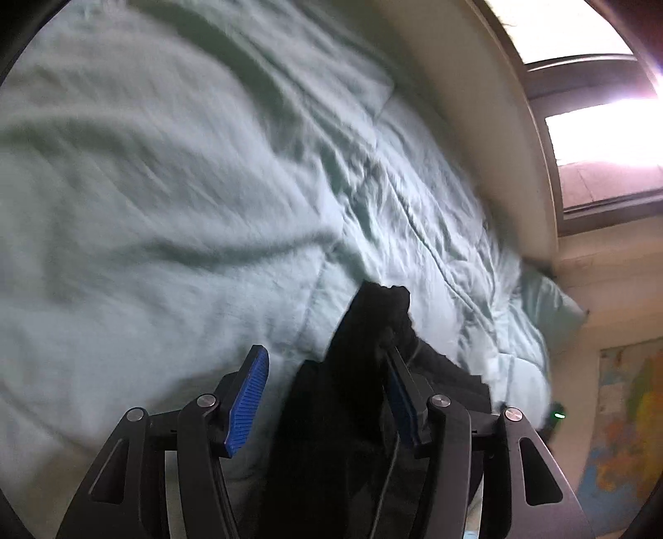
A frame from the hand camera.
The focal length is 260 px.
Please report the distance between the lens and the quilt seen at (165, 186). No need to be exact. Say it as you would aloud. Answer absent if you can't see it.
=> eleven centimetres
In this picture, how far from the camera is the spot at (465, 127)? No need to be exact. Say it as you would aloud.
=> forty-five centimetres
In this image, which is closer: the spot at (543, 294) or the spot at (230, 163)?
=> the spot at (230, 163)
What's the z-distance of the beige wall seen at (489, 124) from the camera? No need to be exact. Say it as you would aloud. Answer absent if you can't see it.
=> forty-one centimetres
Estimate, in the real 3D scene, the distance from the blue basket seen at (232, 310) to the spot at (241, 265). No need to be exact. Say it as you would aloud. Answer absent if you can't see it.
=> absent
